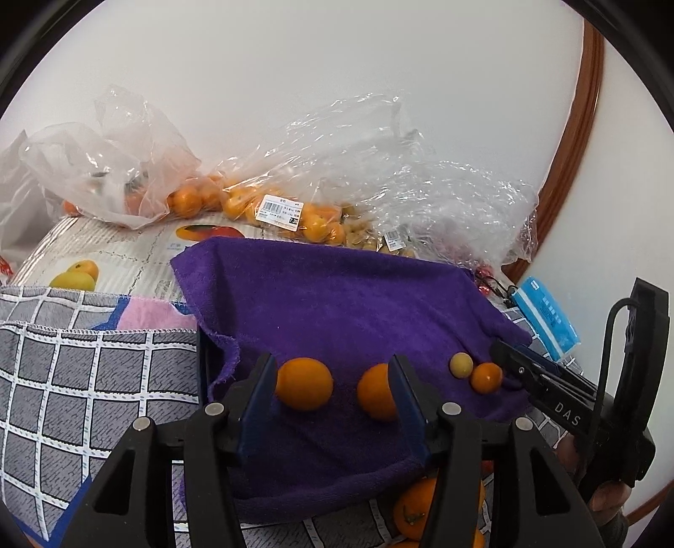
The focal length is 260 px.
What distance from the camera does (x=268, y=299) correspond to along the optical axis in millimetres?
215

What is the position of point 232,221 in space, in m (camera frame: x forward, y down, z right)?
(0.312, -0.094, -0.131)

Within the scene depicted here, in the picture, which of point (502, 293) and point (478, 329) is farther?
point (502, 293)

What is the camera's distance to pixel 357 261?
0.896ft

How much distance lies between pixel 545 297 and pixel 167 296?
52.7 cm

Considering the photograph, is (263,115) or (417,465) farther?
(263,115)

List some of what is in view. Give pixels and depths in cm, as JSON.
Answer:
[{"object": "small yellow fruit", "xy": [461, 365], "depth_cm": 21.0}, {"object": "purple towel", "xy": [337, 303], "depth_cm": 24.5}]

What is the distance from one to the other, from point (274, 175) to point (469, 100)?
38.5cm

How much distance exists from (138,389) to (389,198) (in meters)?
0.353

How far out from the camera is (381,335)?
0.231 meters

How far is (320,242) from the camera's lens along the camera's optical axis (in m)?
0.324

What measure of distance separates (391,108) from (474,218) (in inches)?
7.46

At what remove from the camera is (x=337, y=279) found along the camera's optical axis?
0.871 feet

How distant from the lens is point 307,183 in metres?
0.312

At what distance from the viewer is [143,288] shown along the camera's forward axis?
17.7cm

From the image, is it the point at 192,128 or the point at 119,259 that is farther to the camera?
the point at 192,128

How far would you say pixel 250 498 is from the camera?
0.079 metres

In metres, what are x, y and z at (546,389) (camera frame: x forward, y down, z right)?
(0.111, 0.059, 0.132)
